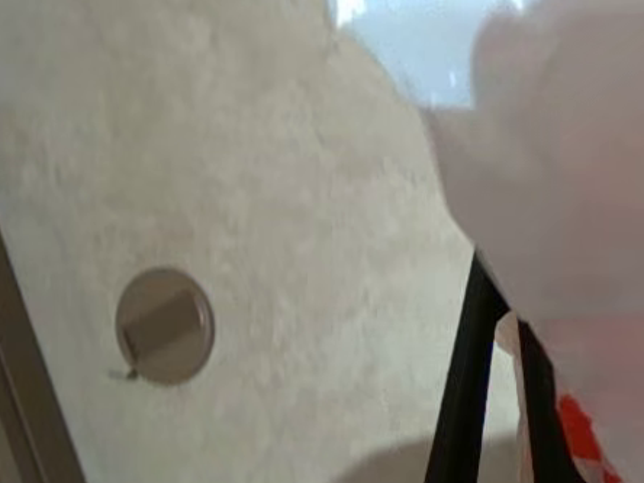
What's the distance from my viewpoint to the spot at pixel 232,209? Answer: 466mm
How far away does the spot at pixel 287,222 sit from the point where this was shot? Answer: 451mm
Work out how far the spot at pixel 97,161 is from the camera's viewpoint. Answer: 505mm
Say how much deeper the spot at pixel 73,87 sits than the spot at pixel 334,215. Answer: 73mm
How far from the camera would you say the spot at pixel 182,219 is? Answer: 480mm
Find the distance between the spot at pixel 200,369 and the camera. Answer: 476mm
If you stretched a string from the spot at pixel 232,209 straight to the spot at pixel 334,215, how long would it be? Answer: 55mm
